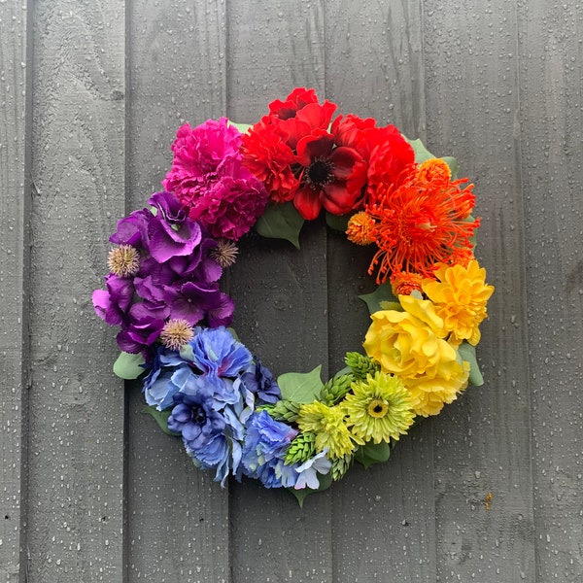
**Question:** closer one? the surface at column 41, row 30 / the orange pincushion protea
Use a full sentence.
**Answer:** Out of the surface at column 41, row 30 and the orange pincushion protea, closest to the camera is the orange pincushion protea.

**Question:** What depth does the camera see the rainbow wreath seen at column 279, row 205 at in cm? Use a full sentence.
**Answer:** From where the picture was taken, the rainbow wreath seen at column 279, row 205 is about 77.0 cm away.

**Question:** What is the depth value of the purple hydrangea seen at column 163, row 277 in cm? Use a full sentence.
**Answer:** By my estimate, the purple hydrangea seen at column 163, row 277 is 74.6 cm from the camera.

